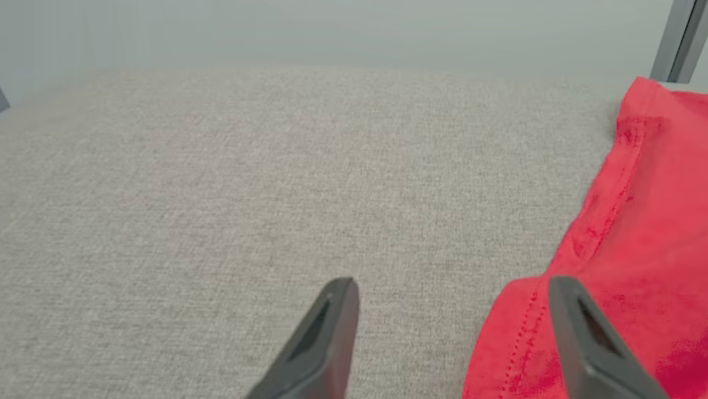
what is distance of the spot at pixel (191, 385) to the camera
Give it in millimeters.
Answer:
Roughly 176 millimeters.
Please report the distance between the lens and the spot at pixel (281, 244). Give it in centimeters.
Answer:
22.8 centimeters from the camera.
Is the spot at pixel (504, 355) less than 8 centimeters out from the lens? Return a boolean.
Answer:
false
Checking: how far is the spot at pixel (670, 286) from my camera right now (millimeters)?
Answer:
Roughly 147 millimeters.
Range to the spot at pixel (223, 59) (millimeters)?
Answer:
Depth: 747 millimeters.
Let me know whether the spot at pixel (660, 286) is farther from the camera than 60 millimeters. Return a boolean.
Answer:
true
